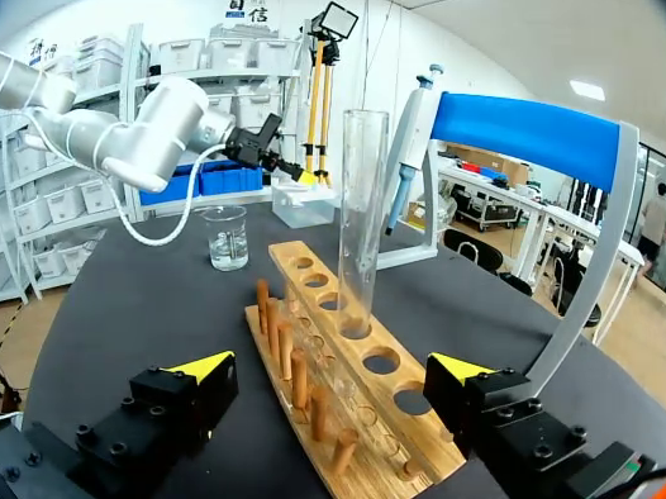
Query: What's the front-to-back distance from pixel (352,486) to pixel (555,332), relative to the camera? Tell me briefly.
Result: Roughly 14.5cm farther from the camera.
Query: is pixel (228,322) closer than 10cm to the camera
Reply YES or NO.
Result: NO
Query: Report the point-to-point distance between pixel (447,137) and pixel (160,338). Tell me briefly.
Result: About 39.9cm, straight-line.
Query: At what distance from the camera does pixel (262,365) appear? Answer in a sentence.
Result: It's 22.7cm away.
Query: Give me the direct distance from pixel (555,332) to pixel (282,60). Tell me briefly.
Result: Estimated: 192.2cm.
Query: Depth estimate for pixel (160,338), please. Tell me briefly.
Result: Around 23.6cm.
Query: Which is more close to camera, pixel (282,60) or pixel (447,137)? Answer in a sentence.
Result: Pixel (447,137) sits closer.
